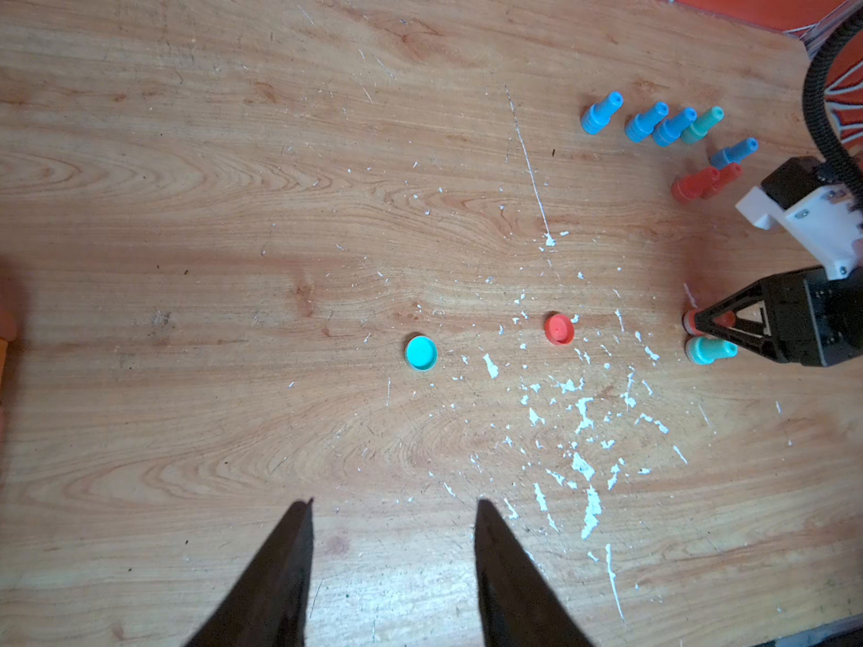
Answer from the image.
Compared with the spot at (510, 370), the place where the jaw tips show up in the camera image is lower.
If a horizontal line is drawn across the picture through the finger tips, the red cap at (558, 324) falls above it.
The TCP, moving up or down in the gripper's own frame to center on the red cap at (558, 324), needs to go 7.3 cm down.
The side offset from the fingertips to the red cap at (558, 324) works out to 15.7 cm to the right.
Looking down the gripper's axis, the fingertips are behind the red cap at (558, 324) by 23.3 cm.
